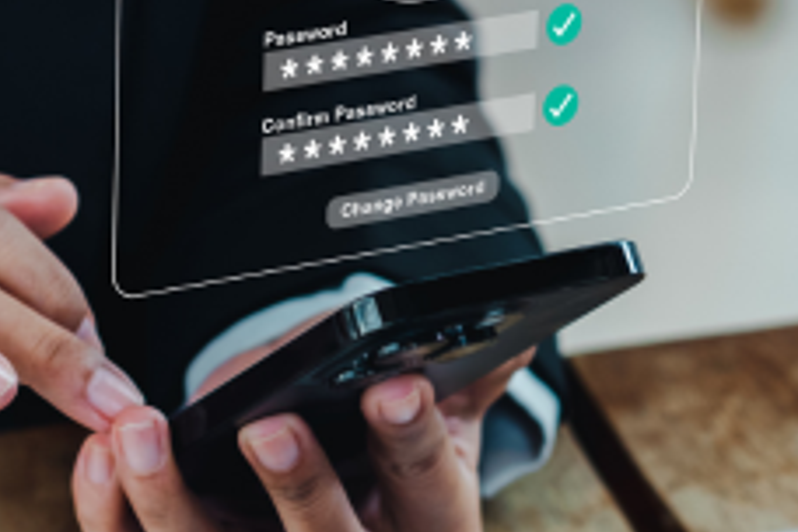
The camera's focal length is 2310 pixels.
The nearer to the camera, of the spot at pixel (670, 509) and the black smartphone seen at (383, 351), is the black smartphone seen at (383, 351).
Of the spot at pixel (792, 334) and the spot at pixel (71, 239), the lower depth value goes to the spot at pixel (71, 239).
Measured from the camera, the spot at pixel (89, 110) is 64.9 centimetres away.
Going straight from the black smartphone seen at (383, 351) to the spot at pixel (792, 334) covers 30.5 centimetres.
